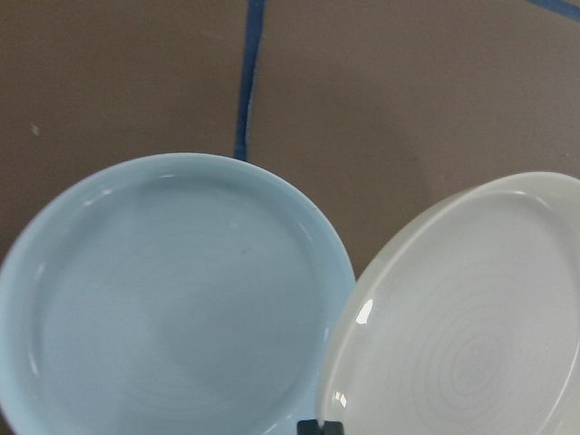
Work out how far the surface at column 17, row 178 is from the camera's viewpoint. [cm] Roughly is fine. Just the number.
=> 20
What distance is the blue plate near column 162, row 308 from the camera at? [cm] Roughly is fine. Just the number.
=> 22
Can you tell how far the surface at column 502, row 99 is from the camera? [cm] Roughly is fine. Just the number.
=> 29
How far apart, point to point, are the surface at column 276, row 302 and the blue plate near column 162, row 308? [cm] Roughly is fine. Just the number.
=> 6
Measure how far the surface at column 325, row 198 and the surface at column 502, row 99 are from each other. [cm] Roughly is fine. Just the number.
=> 15
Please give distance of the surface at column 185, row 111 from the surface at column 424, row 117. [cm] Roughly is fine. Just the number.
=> 15
